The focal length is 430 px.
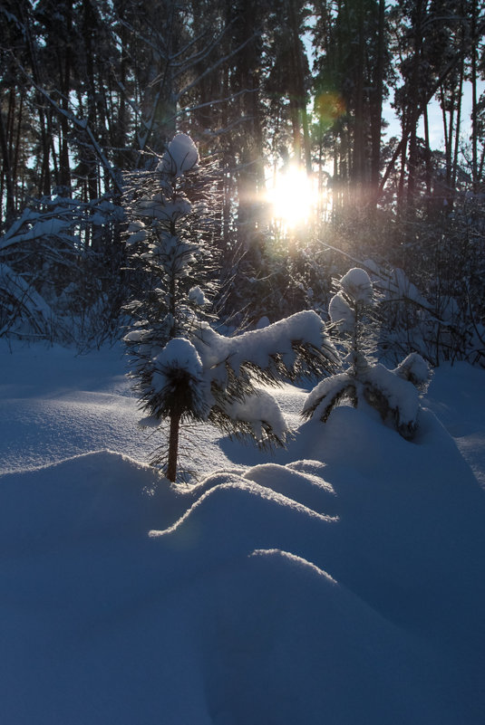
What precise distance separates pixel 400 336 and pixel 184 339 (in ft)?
14.6

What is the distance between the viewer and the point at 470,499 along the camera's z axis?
59.7 inches

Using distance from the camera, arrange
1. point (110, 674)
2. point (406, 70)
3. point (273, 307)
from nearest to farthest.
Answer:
point (110, 674), point (273, 307), point (406, 70)

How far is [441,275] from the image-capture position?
5.10m

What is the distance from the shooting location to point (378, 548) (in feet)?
3.79

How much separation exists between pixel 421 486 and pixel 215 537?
3.04ft

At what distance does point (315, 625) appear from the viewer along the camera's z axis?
2.64 ft

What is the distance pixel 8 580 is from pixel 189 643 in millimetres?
423

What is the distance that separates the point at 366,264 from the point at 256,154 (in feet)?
42.8

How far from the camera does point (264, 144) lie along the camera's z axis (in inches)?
889

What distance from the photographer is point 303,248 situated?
832 centimetres

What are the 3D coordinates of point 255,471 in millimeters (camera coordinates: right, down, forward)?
(43, 366, 1454)

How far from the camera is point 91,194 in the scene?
12.9m

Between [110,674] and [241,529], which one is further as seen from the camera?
[241,529]

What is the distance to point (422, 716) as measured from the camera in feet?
2.32

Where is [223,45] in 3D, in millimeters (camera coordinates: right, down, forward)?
(-740, -12335, 16797)

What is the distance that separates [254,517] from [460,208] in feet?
22.2

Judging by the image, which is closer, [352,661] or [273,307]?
[352,661]

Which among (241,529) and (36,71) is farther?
(36,71)

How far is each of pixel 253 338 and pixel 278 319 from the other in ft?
19.8

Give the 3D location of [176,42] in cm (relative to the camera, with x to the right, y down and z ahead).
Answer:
(-146, -706, 954)

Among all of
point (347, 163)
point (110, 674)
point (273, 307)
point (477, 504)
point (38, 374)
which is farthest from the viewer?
point (347, 163)

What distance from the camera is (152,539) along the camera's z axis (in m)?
1.04
